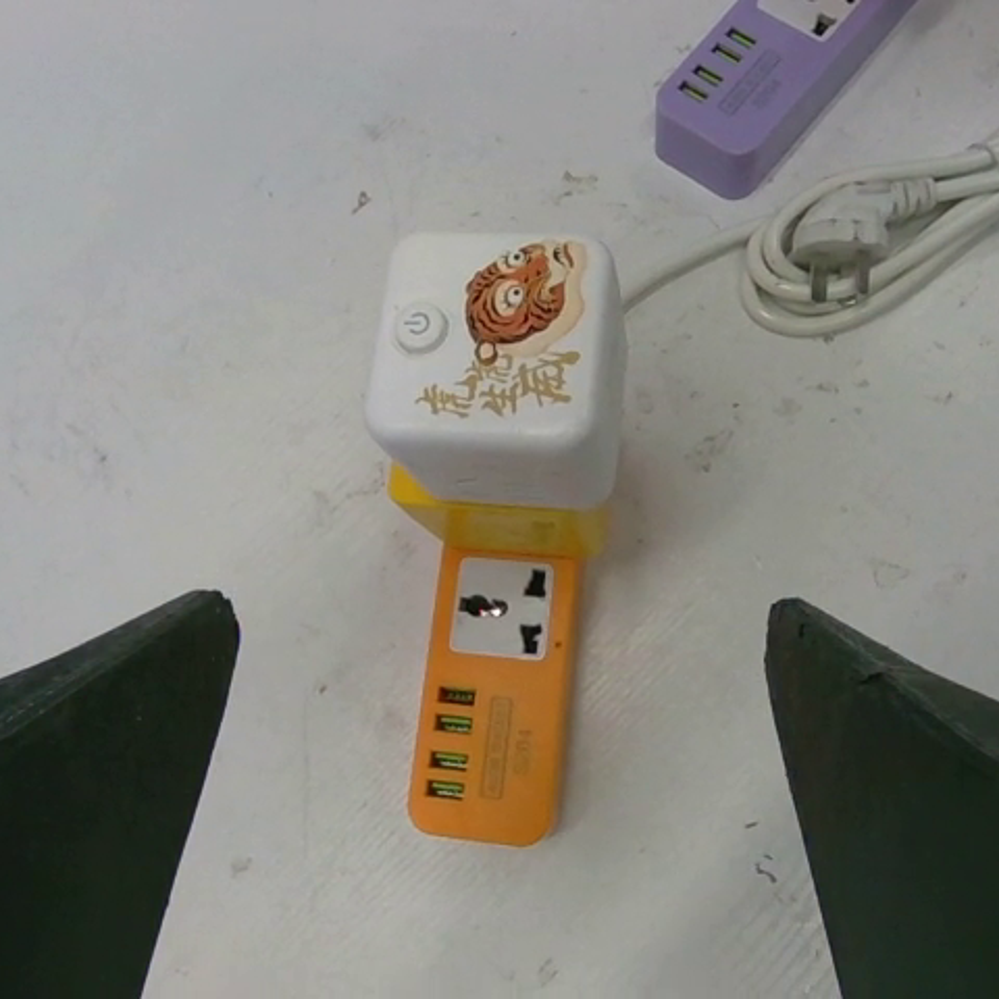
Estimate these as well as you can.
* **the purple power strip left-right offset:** right: 103 millimeters
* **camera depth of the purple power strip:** 356 millimeters
